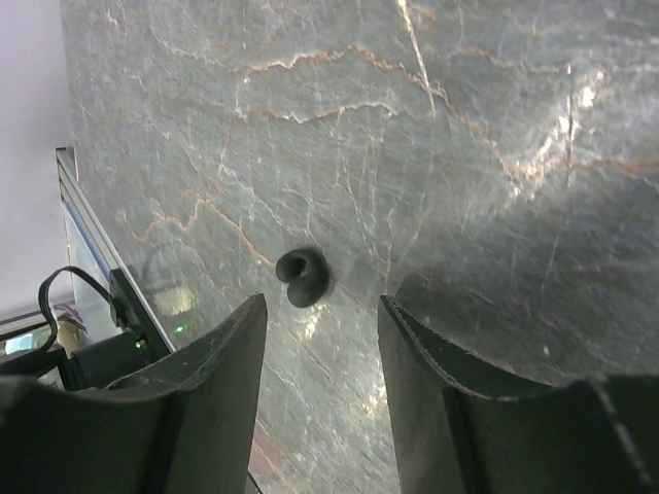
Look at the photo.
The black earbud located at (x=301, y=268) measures 19 millimetres across.
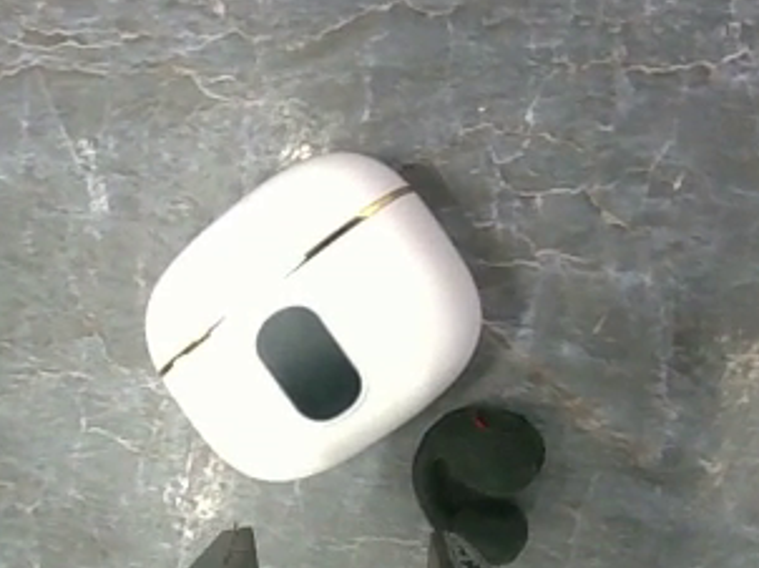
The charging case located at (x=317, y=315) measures 52 millimetres across.
